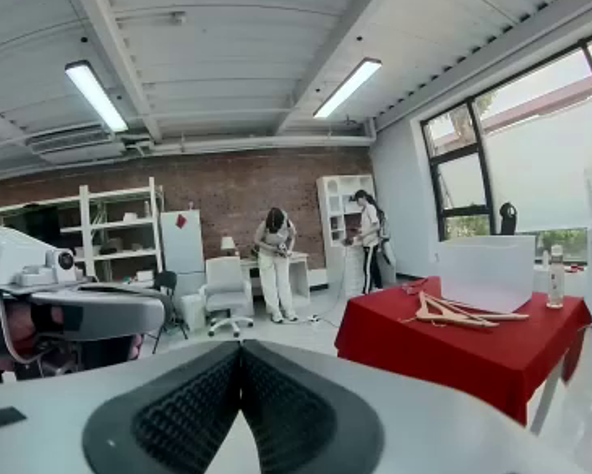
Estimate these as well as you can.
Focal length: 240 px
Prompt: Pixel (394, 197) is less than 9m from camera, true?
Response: yes

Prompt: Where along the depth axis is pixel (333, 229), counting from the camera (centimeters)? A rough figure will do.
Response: 440cm

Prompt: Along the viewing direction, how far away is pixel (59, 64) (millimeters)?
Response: 1292mm

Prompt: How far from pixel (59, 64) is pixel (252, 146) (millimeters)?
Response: 2834mm

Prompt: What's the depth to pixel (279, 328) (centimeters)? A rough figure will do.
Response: 289cm

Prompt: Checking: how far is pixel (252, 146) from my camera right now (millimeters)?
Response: 3708mm

